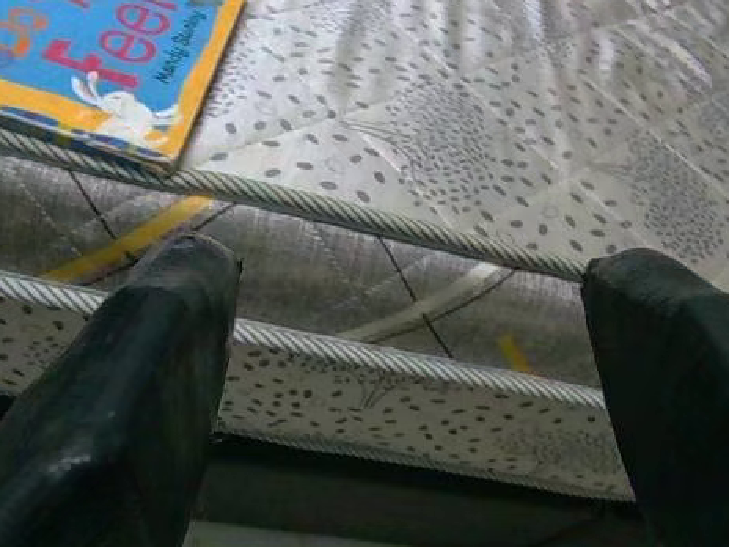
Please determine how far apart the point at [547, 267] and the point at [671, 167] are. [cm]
roughly 15.5cm
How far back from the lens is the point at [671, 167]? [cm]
roughly 42.1cm
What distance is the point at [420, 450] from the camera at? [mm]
roughly 435mm
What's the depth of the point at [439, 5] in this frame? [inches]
roughly 18.0in
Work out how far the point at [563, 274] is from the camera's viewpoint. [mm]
roughly 335mm
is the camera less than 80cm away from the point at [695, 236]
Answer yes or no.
yes
